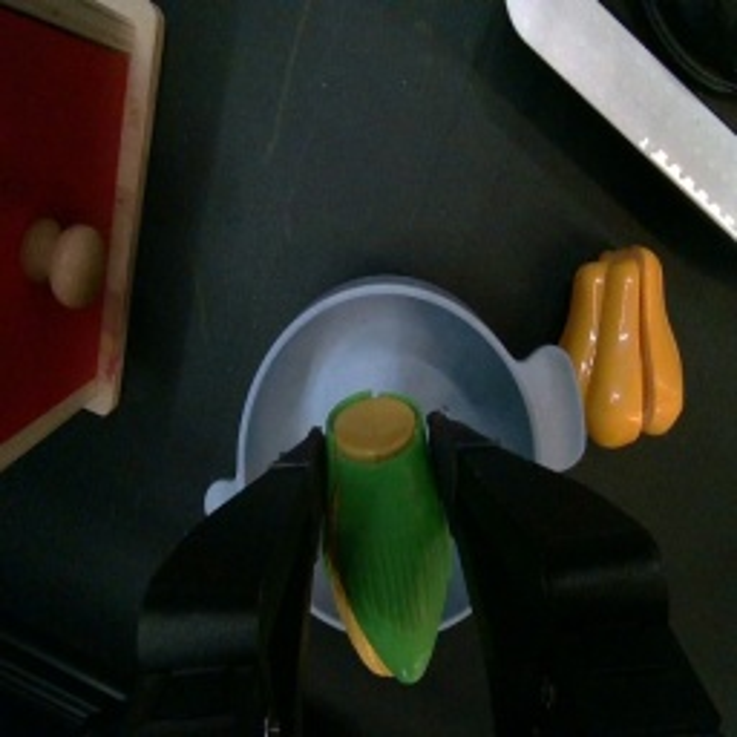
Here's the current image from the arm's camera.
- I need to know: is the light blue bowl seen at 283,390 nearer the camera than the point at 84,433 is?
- yes
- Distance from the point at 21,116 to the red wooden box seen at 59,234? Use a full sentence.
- Taking depth into account, the red wooden box seen at 59,234 and the point at 21,116 are 3.1 centimetres apart.
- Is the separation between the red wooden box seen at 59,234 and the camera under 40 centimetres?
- yes
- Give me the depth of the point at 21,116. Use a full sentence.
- The distance between the lens and the point at 21,116 is 14.0 centimetres.
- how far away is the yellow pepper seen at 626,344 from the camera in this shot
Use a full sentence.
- The camera sees the yellow pepper seen at 626,344 at a depth of 18.4 centimetres.
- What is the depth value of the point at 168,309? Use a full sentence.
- From the viewpoint of this photo, the point at 168,309 is 22.1 centimetres away.
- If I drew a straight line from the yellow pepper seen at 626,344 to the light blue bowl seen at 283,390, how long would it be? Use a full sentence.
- The straight-line distance between the yellow pepper seen at 626,344 and the light blue bowl seen at 283,390 is 14.6 centimetres.
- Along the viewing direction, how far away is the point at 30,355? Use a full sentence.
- In this image, the depth of the point at 30,355 is roughly 16.9 centimetres.
